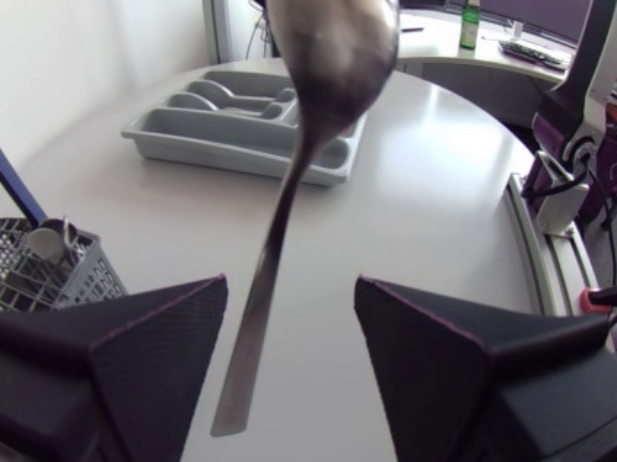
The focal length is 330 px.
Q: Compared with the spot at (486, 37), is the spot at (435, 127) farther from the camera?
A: No.
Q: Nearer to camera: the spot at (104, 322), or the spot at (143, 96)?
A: The spot at (104, 322).
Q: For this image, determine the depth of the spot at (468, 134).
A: Approximately 542mm.
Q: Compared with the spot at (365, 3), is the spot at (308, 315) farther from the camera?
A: Yes.
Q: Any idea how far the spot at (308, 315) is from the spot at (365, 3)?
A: Approximately 270mm.
